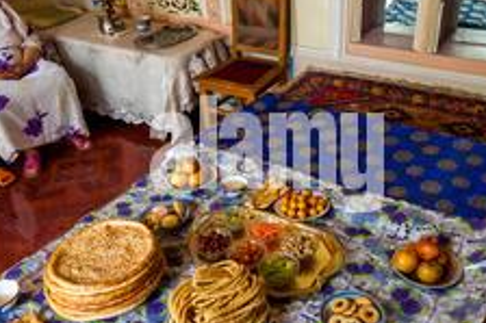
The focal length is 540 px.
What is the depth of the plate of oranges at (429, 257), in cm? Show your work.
Endpoints: (389, 260), (459, 260)
Real span ≈ 19.0 cm
Apparent span = 459 − 389 = 70 px
Depth = focal length × real span / apparent span = 540 × 19.0 / 70 = 146.6 cm
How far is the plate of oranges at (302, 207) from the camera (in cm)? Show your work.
Endpoints: (273, 203), (331, 206)
Real span ≈ 18.7 cm
Apparent span = √((331 − 273)² + (206 − 203)²) = 58 px
Depth = focal length × real span / apparent span = 540 × 18.7 / 58 = 174.1 cm
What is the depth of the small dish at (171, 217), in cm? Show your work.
Endpoints: (141, 220), (194, 209)
Real span ≈ 16.9 cm
Apparent span = √((194 − 141)² + (220 − 209)²) = 54 px
Depth = focal length × real span / apparent span = 540 × 16.9 / 54 = 169.0 cm
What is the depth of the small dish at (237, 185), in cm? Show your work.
Endpoints: (220, 184), (251, 184)
Real span ≈ 10.8 cm
Apparent span = 251 − 220 = 31 px
Depth = focal length × real span / apparent span = 540 × 10.8 / 31 = 188.1 cm
